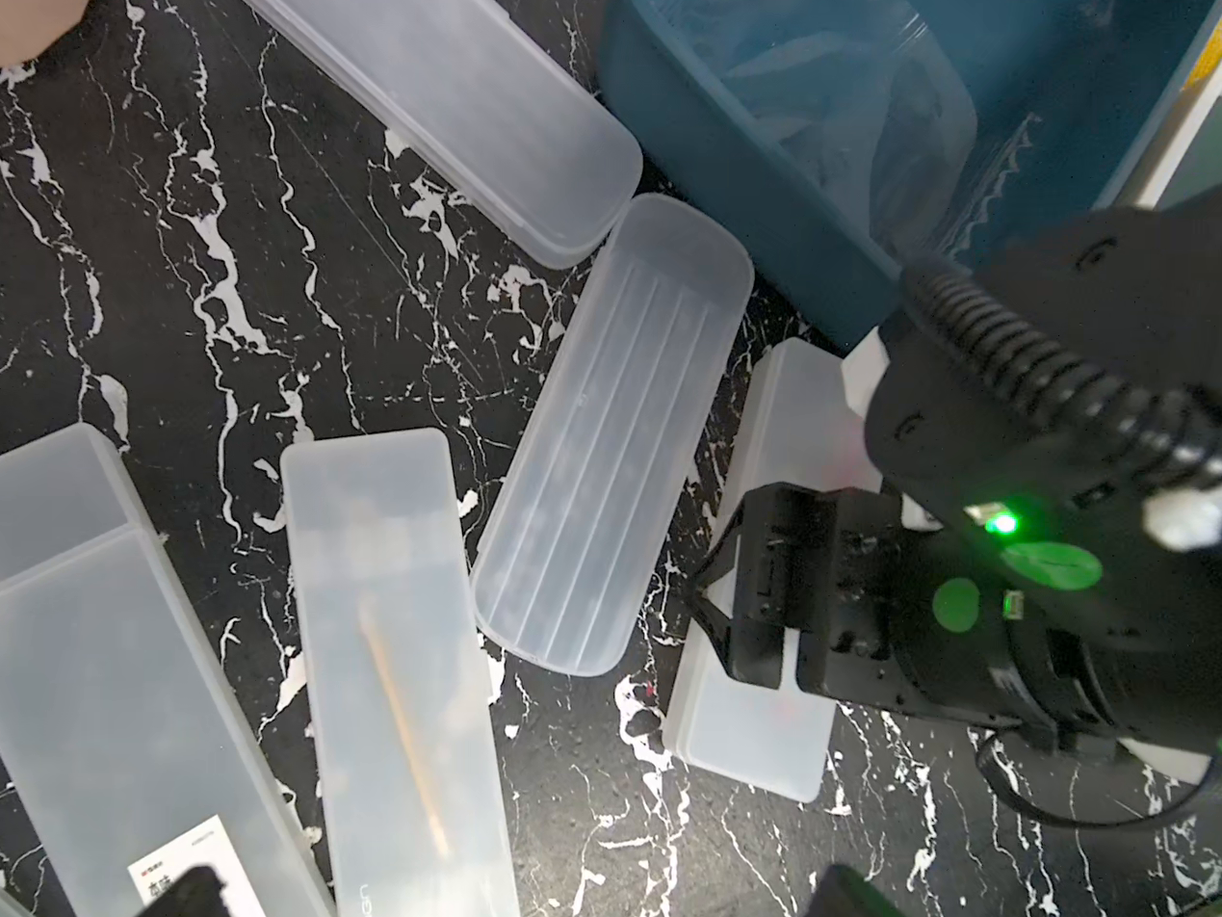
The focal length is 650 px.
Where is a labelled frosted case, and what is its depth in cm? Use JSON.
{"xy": [400, 688], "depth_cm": 25.7}
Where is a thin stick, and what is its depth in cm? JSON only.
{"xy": [367, 624], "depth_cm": 25.4}
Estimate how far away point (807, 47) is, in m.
0.36
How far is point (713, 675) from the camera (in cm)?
28.3
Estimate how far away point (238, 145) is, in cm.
28.8
